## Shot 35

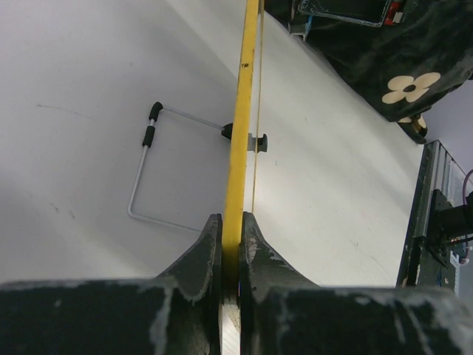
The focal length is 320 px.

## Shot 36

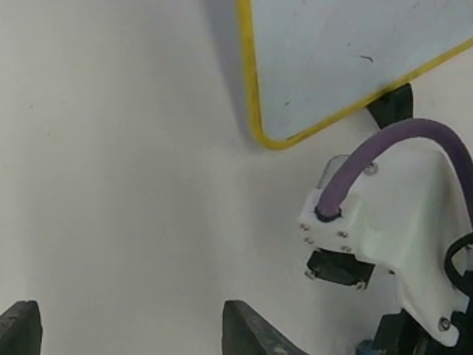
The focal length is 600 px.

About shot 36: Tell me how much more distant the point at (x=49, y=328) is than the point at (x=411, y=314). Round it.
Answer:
I'd say 6 centimetres.
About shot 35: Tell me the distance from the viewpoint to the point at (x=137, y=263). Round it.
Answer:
Somewhere near 32 centimetres.
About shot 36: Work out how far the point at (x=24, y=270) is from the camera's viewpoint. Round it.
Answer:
The depth is 32 centimetres.
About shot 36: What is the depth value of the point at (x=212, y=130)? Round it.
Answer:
Maybe 38 centimetres.
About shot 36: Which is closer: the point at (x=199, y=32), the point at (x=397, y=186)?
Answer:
the point at (x=397, y=186)
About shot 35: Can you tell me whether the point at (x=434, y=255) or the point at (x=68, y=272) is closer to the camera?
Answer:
The point at (x=68, y=272) sits closer.
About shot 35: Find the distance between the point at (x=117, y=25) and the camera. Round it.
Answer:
Depth: 43 centimetres.
